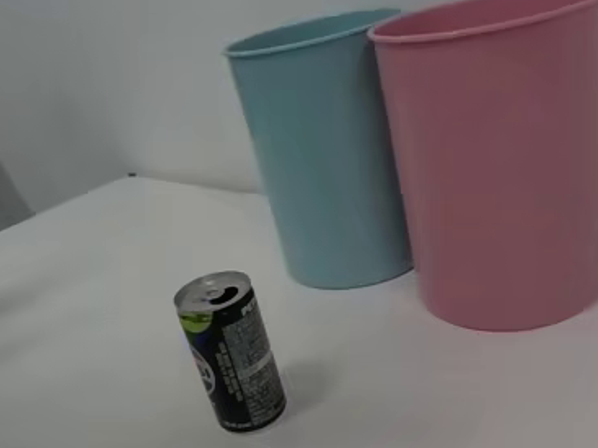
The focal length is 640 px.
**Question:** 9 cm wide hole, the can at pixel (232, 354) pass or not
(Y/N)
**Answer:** Y

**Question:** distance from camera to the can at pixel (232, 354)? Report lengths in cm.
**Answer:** 41.5 cm

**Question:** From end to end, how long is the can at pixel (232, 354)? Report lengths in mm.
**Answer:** 111 mm

